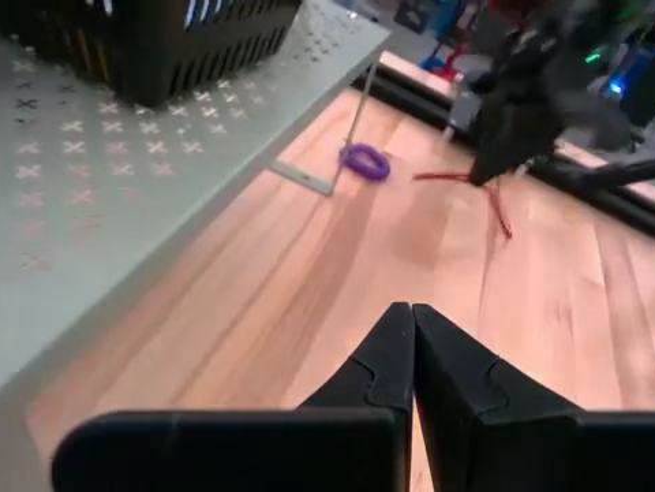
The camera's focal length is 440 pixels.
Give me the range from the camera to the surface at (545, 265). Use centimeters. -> That's 43 centimeters.
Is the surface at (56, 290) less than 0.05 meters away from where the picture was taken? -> Nope
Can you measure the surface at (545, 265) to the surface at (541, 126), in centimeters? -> Approximately 16 centimeters.
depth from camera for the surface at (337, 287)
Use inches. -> 13 inches or so.
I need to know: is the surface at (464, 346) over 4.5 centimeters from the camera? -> Yep
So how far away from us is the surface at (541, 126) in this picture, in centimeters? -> Close to 34 centimeters.
